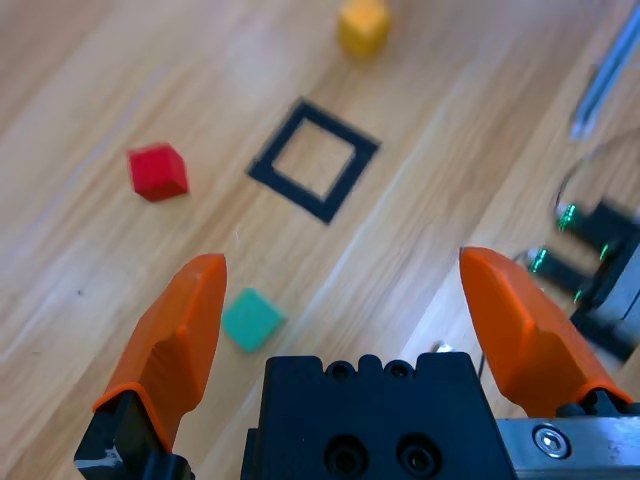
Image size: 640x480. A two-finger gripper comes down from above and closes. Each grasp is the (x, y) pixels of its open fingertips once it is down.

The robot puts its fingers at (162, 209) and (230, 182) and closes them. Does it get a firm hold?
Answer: No

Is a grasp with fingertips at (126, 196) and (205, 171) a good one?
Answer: Yes

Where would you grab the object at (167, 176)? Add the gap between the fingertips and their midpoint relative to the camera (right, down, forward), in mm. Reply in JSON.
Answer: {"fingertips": [[131, 188], [198, 164]], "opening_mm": 72, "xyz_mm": [-155, -67, 395]}

